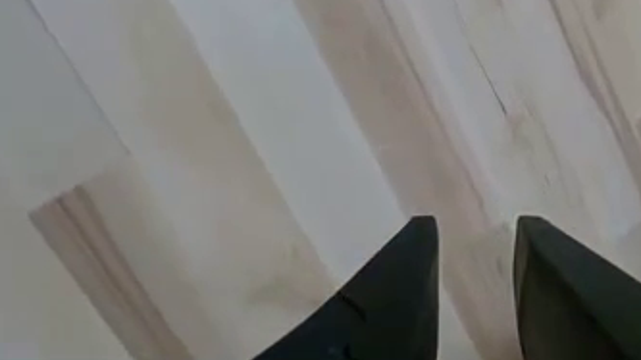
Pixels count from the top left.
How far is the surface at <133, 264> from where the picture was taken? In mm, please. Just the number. 271
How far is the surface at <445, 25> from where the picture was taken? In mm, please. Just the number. 276
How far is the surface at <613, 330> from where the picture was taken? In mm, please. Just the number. 66
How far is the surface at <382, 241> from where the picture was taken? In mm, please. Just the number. 290
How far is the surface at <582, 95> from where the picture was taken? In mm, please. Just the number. 296
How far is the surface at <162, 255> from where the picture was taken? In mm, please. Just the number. 273
